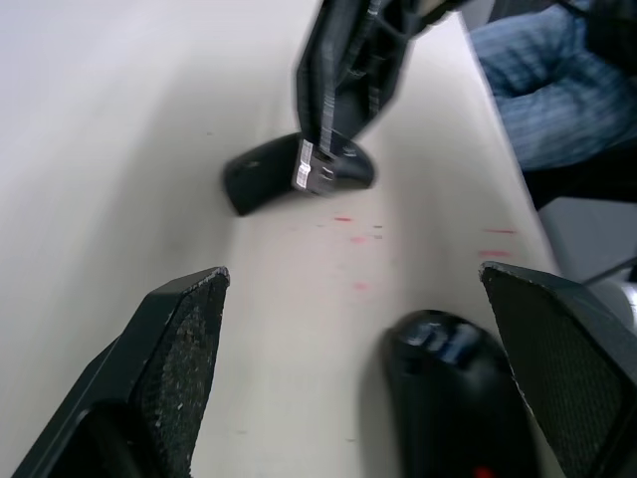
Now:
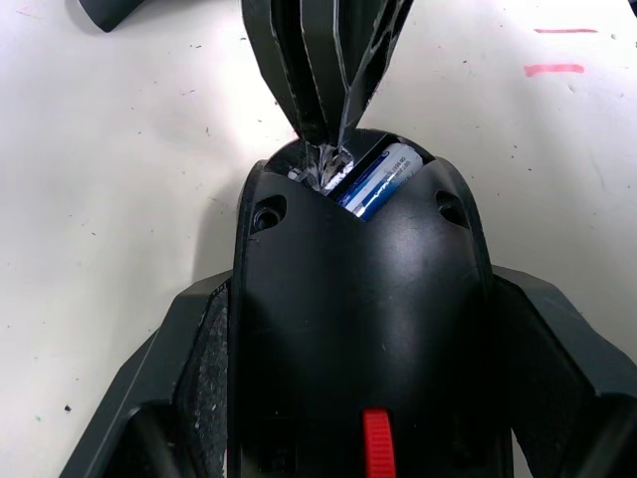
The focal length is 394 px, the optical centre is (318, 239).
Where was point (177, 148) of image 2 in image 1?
[298, 297]
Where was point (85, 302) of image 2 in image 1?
[256, 381]
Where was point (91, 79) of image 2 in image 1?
[245, 250]
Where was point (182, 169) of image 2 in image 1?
[302, 310]
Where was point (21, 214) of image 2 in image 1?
hidden
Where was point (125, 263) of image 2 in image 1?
[276, 361]
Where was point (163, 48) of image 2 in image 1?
[285, 234]
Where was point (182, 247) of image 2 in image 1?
[306, 354]
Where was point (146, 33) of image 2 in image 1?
[274, 224]
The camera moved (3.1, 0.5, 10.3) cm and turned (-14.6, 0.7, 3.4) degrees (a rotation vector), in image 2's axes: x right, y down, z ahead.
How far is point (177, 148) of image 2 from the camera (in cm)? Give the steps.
Match in image 1: (298, 297)
Lens distortion: small
Corrected for the turn = (298, 297) rotated by (14.6, -0.7, -3.4) degrees = (294, 197)
Parallax in x = 294 - 177 = 117 px
Pixels from centre = 294 - 318 = -24 px
Depth = (focal length * move right - pixels from centre * move ahead) / parallax = (394 * 3.1 - (-24) * 10.3) / 117 = (1221.4 - (-247.2)) / 117 = 1468.6 / 117 = 12.6 cm
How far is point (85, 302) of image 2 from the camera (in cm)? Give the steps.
Match in image 1: (256, 381)
Lens distortion: small
Corrected for the turn = (256, 381) rotated by (14.6, -0.7, -3.4) degrees = (260, 279)
Parallax in x = 260 - 85 = 175 px
Pixels from centre = 260 - 318 = -58 px
Depth = (focal length * move right - pixels from centre * move ahead) / parallax = (394 * 3.1 - (-58) * 10.3) / 175 = (1221.4 - (-597.4)) / 175 = 1818.8 / 175 = 10.4 cm
